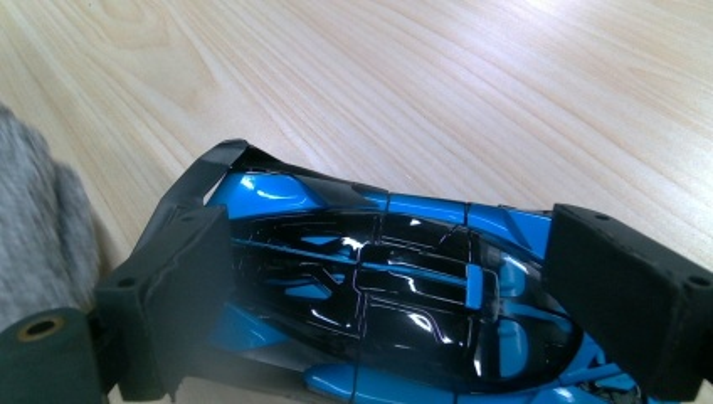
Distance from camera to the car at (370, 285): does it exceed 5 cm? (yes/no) yes
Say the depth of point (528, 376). 8.8 cm
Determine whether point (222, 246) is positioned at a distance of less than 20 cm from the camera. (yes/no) yes
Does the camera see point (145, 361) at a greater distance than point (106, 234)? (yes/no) no
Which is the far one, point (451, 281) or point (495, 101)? point (495, 101)
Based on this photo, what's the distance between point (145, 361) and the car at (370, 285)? 4.9 cm
